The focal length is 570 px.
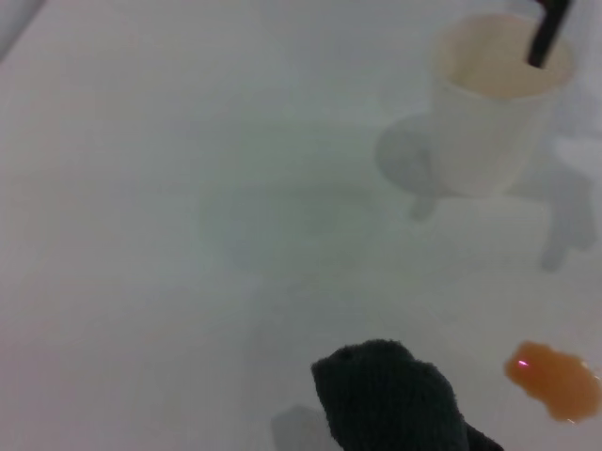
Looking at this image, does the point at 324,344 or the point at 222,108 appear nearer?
the point at 324,344

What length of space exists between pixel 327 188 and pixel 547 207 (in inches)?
4.93

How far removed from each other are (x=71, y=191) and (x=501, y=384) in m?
0.265

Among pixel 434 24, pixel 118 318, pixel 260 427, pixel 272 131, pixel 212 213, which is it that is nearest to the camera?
pixel 260 427

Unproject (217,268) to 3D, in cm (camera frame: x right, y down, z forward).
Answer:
(-4.2, 2.2, 31.4)

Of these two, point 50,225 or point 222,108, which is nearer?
point 50,225

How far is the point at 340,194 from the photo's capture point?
0.341m

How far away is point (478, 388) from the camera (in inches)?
10.51

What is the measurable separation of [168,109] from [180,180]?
68mm

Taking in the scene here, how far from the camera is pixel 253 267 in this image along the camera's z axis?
31.4cm

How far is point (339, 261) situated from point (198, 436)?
114mm

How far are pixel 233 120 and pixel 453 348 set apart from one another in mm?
205

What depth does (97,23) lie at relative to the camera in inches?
18.04

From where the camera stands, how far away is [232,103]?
0.394 meters

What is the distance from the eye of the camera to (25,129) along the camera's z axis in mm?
389

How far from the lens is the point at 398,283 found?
0.303 m

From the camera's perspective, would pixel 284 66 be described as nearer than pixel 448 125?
No

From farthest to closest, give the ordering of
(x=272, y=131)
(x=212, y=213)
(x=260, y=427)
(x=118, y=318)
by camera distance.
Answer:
(x=272, y=131) → (x=212, y=213) → (x=118, y=318) → (x=260, y=427)

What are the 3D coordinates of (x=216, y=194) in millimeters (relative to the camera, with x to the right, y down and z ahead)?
(-47, -20, 346)

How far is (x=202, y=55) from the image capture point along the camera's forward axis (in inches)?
16.83

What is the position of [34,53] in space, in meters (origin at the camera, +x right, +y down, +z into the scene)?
(-0.197, -0.133, 0.439)

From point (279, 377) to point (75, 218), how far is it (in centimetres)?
15.8

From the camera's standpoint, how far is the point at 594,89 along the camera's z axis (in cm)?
38.4
